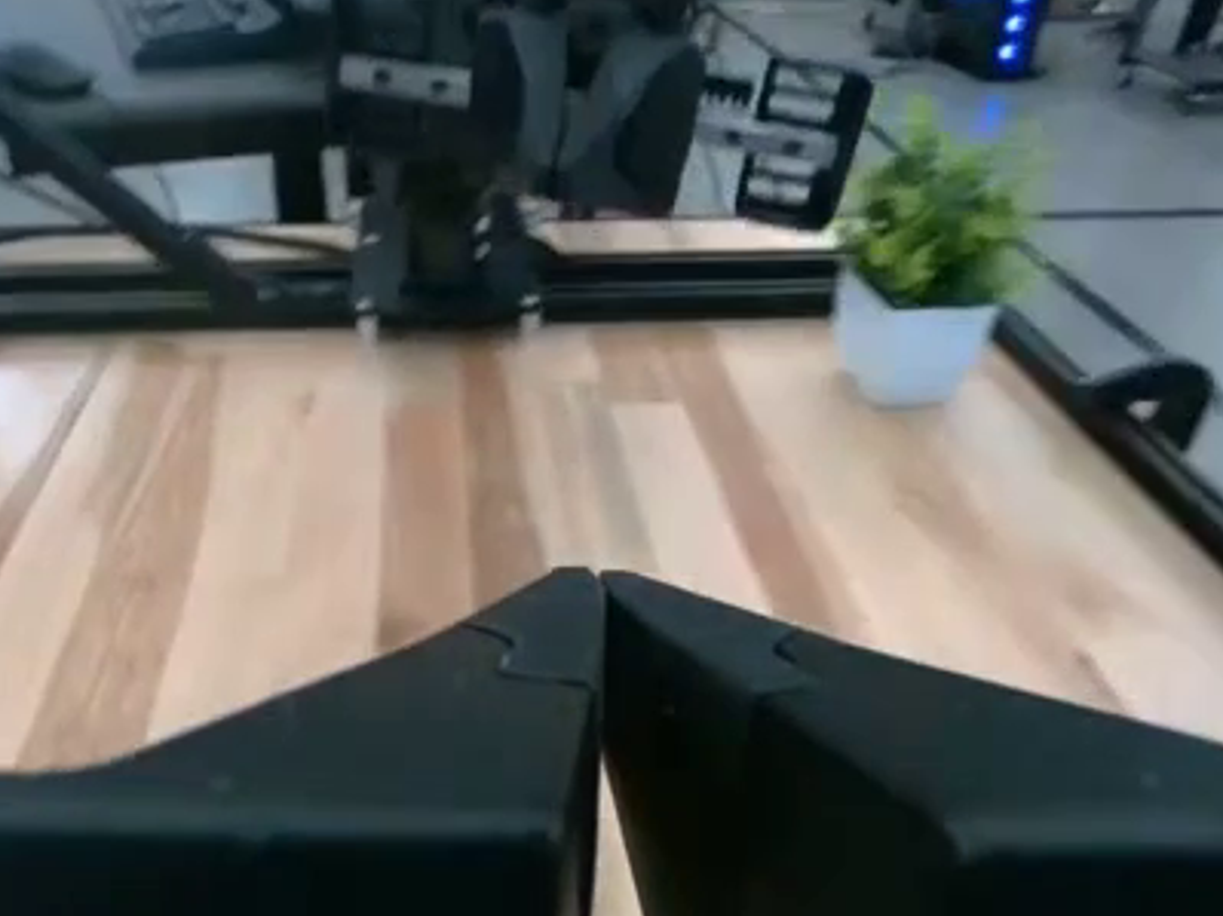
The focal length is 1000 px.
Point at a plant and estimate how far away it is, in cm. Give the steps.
Position in the image: (942, 222)
Opposite edges: (939, 127), (939, 304)
Apparent size = 304 − 127 = 177 px
True size ≈ 9.4 cm
Depth = focal length × true size / apparent size = 1000 × 9.4 / 177 = 53.1 cm
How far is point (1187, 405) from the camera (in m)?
0.564
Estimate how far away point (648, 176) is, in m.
0.322
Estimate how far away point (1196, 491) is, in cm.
50.2
